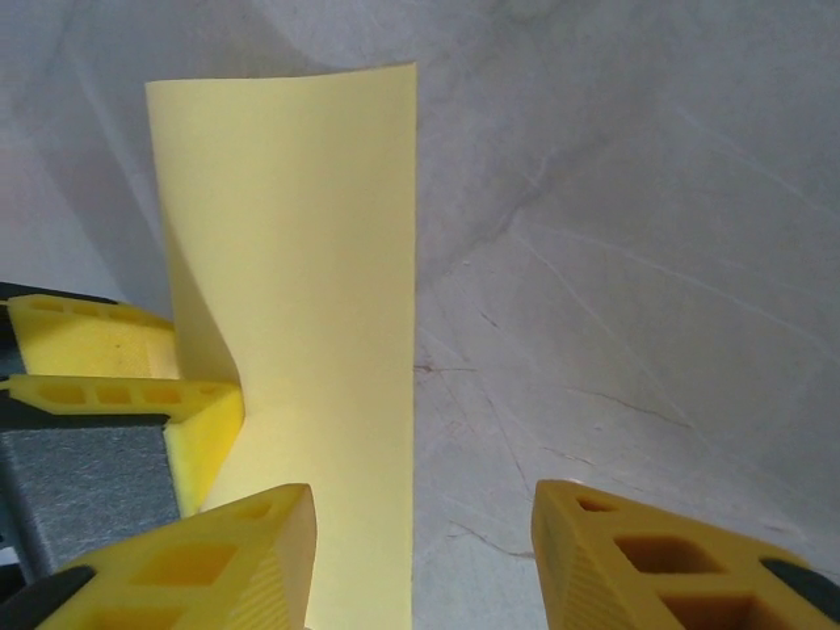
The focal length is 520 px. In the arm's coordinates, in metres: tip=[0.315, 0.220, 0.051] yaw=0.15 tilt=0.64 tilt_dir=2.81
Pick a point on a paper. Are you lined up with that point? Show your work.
Paper: at (286, 173)
Going straight down, the gripper lands at: (512, 433)
Offset right in the image ≈ -0.071 m
Offset up in the image ≈ 0.066 m
Image right, in the arm's axes = (cos(yaw), sin(yaw)) = (cos(0.15), sin(0.15)) = (0.989, 0.149)
Image up, in the arm's axes = (-sin(yaw), cos(yaw)) = (-0.149, 0.989)
Move = offset right · image right + offset up · image up = -0.071 · (0.989, 0.149) + 0.066 · (-0.149, 0.989) = (-0.080, 0.055) m
Goal = tip + move = (0.315, 0.220) + (-0.080, 0.055) = (0.235, 0.275) m
Length of the move = √((-0.080)² + 0.055²) = 0.097 m
Lined up (within 0.02 m)? 0.097 ≥ 0.02, so no
